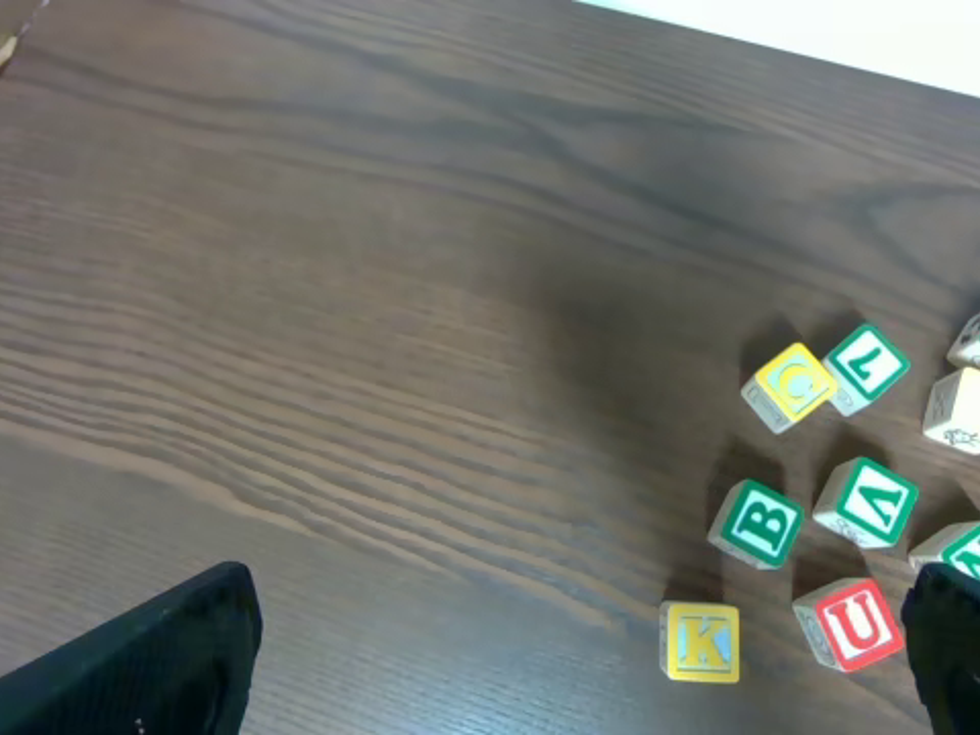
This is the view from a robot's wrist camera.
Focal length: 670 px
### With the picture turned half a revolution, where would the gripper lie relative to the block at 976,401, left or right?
right

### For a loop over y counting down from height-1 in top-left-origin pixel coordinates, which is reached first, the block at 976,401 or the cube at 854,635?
the cube

